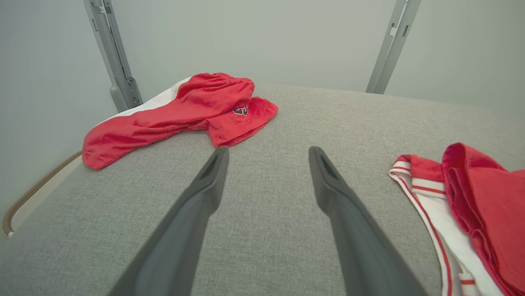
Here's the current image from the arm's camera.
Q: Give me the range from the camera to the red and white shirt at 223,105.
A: 0.300 metres.
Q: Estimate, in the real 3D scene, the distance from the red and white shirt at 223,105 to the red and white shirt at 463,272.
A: 0.319 metres.
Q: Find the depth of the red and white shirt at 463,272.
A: 0.162 metres.
